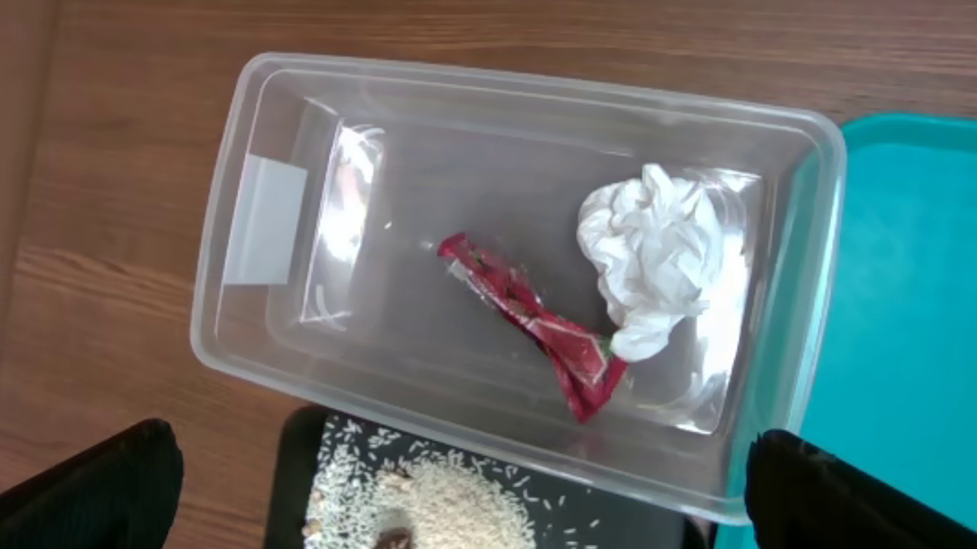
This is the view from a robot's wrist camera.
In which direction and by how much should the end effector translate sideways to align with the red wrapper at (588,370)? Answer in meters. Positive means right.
0.072
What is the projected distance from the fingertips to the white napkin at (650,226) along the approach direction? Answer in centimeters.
22.3
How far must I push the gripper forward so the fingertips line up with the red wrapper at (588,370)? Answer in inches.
8.4
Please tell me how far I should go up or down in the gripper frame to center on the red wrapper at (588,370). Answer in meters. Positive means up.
-0.151
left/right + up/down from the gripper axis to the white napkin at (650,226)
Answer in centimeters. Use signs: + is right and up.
[9.9, -6.1]
